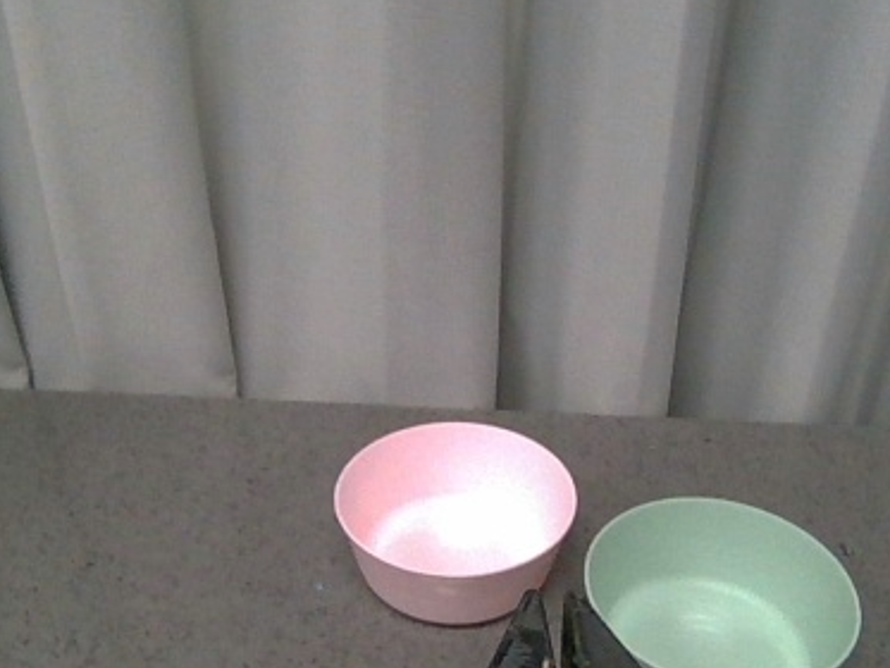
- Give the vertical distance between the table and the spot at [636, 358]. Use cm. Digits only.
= 4.3
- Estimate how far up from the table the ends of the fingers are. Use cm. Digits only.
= 26.8
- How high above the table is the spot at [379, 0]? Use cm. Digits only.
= 25.5
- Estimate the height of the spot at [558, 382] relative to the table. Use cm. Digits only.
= 1.6
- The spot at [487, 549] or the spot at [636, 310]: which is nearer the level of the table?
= spot at [487, 549]
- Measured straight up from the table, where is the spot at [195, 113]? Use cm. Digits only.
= 19.1
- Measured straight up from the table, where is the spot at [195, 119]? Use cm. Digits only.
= 18.8
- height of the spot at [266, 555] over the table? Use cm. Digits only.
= 0.0
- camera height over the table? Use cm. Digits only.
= 34.1
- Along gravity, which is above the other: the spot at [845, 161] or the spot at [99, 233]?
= spot at [845, 161]
